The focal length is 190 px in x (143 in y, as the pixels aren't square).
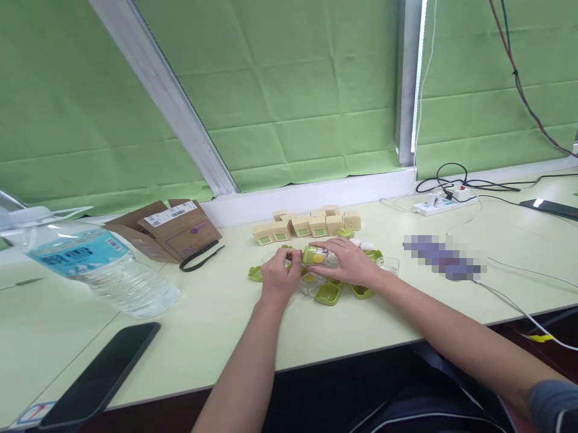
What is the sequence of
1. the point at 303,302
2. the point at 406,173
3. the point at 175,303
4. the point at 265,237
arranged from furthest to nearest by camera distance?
the point at 406,173, the point at 265,237, the point at 175,303, the point at 303,302

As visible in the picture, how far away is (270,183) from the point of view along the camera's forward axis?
0.86m

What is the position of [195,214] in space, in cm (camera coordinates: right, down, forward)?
(-28.3, -1.0, 68.0)

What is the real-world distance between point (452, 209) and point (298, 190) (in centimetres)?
57.4

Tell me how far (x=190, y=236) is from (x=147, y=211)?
0.17 metres

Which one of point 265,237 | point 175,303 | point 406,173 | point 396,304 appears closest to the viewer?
point 396,304

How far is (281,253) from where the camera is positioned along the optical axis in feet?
1.18

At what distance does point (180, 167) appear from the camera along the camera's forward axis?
0.82 meters

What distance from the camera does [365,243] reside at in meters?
0.47

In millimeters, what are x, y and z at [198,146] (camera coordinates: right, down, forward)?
(-294, -312, 718)

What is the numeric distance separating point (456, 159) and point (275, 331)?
0.94m

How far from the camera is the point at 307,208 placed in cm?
79.0

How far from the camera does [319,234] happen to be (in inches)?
23.39

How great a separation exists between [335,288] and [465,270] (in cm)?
28.2

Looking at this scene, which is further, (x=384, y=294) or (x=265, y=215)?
(x=265, y=215)

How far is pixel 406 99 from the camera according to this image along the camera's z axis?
594 mm

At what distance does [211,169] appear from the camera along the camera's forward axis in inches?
30.47

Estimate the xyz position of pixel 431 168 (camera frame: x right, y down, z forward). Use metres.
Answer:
(0.570, -0.259, 0.677)

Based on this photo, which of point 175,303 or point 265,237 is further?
point 265,237

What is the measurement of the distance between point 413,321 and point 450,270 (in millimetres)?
200

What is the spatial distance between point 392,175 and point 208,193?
756mm

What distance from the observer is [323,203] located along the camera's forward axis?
0.78 meters

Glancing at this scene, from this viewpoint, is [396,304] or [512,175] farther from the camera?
[512,175]
